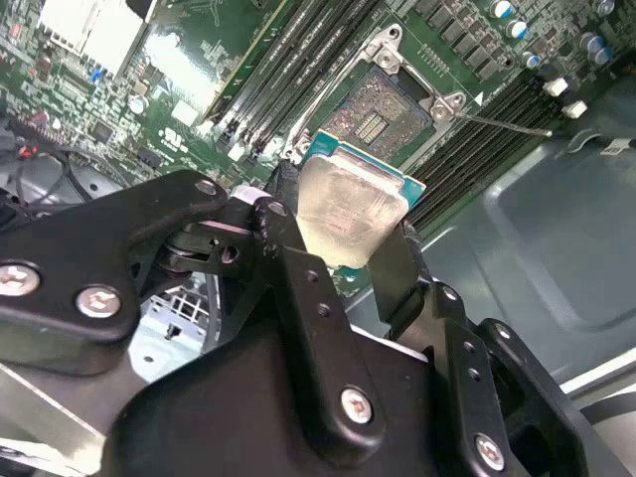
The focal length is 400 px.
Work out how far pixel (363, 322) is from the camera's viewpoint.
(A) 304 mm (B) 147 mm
A
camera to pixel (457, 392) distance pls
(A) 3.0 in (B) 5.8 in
A
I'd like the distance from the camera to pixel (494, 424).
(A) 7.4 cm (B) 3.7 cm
A
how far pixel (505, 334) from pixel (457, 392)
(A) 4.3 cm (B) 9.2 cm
A
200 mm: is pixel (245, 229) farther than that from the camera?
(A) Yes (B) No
B
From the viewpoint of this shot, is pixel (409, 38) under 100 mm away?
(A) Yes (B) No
B
